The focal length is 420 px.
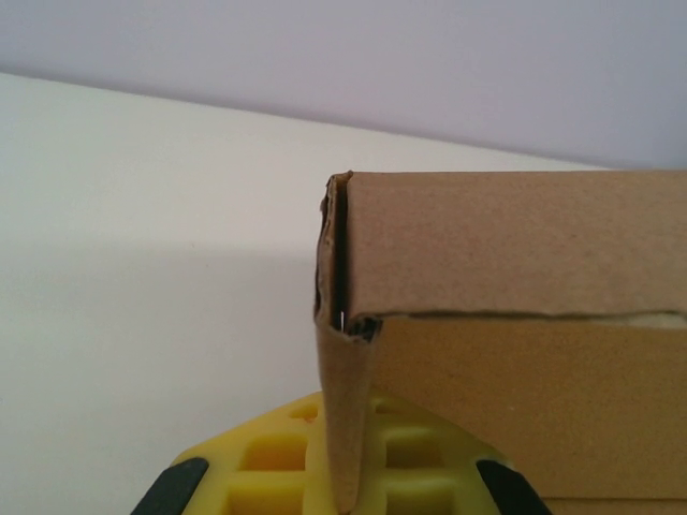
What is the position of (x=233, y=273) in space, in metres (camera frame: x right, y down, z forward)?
(-0.077, 0.011, 0.303)

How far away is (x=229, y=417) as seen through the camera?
0.760 ft

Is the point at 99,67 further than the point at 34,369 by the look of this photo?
Yes

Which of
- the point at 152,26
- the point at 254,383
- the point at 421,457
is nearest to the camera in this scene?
the point at 421,457

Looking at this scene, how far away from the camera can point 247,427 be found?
0.07 metres

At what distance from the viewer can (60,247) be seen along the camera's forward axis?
11.20 inches

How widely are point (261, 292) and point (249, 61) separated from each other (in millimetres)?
276

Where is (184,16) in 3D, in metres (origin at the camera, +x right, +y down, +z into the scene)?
(-0.152, -0.235, 0.407)

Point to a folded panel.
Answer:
[515,241]

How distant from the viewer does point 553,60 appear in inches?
18.30

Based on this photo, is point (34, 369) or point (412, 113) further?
point (412, 113)

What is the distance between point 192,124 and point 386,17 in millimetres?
223

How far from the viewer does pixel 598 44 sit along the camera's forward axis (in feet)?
1.49

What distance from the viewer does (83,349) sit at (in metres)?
0.24

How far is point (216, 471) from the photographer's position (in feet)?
0.20

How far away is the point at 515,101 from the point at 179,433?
49.1 centimetres

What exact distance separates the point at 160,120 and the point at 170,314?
0.24 m

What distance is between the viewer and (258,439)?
7.1 centimetres
